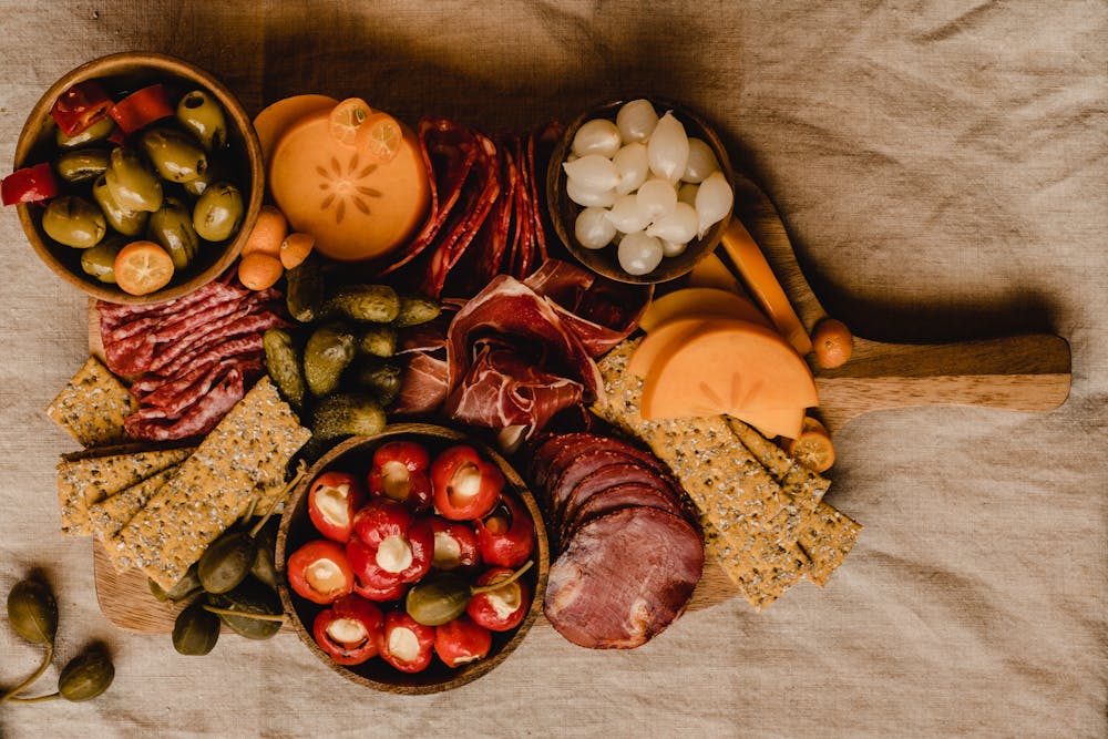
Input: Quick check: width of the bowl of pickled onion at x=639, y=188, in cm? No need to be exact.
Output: 8
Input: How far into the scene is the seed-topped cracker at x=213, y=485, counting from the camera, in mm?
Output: 499
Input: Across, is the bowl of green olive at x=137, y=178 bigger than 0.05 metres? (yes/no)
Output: yes
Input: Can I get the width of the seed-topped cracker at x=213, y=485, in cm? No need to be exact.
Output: 4
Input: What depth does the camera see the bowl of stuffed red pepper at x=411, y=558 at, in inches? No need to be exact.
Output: 19
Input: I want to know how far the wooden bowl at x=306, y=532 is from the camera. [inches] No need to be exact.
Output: 20
